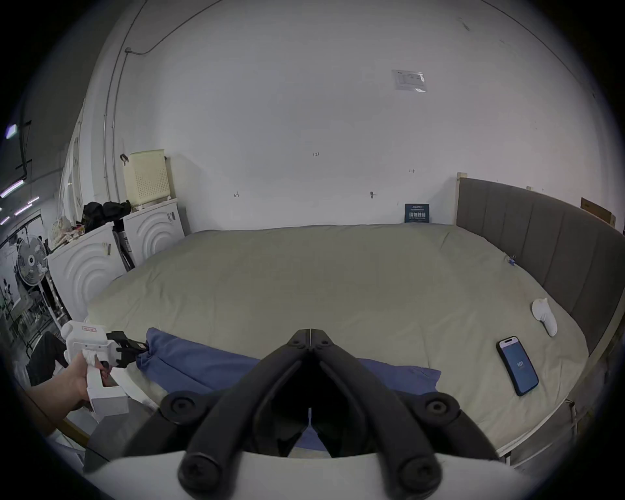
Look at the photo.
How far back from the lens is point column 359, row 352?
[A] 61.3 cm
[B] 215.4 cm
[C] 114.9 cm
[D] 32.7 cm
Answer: D
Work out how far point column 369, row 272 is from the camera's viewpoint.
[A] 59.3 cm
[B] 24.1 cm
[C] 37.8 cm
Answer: A
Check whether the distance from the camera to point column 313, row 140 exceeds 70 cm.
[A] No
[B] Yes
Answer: B
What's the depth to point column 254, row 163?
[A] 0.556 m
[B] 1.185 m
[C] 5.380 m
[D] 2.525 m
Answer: B
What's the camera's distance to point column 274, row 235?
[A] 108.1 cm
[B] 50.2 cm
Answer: A
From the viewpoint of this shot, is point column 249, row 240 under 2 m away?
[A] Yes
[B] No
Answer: A
